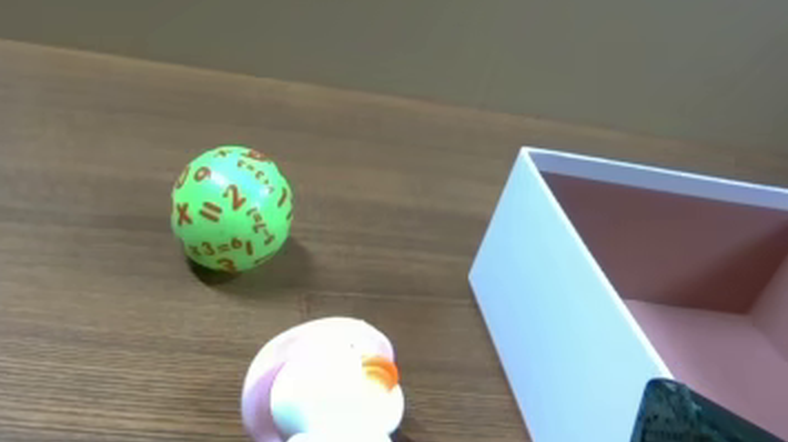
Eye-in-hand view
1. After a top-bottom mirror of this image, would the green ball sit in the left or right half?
left
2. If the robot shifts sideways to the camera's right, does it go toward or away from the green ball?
away from
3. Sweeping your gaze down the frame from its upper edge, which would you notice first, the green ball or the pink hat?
the green ball
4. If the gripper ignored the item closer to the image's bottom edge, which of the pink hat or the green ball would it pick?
the green ball
